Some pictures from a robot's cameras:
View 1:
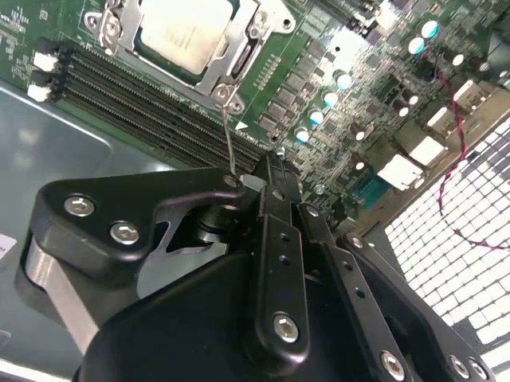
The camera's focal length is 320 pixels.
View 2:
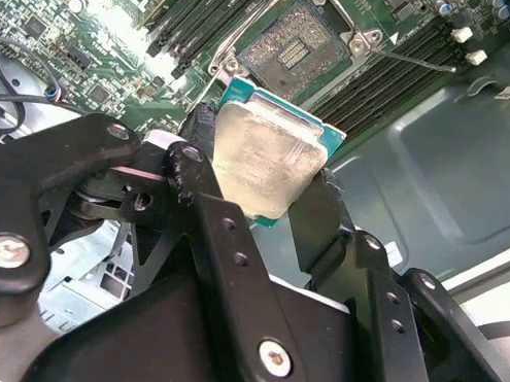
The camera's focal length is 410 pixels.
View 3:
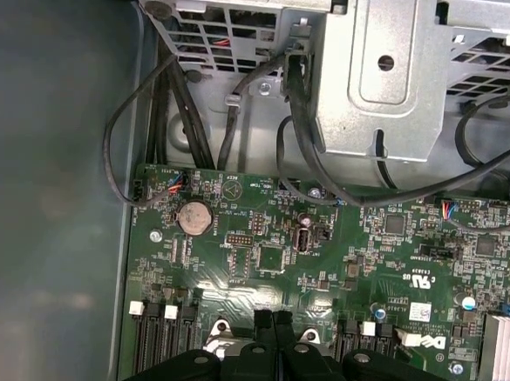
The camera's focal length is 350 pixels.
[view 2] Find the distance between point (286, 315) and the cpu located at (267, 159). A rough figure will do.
3 inches
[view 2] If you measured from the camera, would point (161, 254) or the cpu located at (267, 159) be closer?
point (161, 254)
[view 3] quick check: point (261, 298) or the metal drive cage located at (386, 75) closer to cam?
the metal drive cage located at (386, 75)
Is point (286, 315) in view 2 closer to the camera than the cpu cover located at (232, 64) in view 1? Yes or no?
yes
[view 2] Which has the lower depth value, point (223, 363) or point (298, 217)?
point (223, 363)
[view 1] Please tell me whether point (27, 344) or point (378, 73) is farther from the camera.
point (378, 73)
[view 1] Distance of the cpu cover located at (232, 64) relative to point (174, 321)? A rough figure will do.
6 inches
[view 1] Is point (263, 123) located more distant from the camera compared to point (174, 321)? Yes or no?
yes
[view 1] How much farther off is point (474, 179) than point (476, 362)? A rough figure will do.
3 inches
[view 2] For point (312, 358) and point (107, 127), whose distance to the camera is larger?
point (107, 127)
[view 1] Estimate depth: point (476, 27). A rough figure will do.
7 inches
